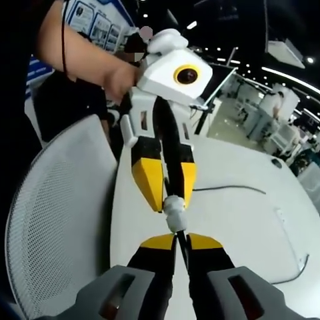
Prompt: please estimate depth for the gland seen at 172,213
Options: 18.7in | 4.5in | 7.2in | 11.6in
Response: 4.5in

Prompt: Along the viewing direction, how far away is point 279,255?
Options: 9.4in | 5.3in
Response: 9.4in

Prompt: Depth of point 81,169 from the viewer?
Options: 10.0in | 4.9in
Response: 10.0in

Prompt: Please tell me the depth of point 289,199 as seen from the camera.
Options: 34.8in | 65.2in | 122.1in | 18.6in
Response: 18.6in

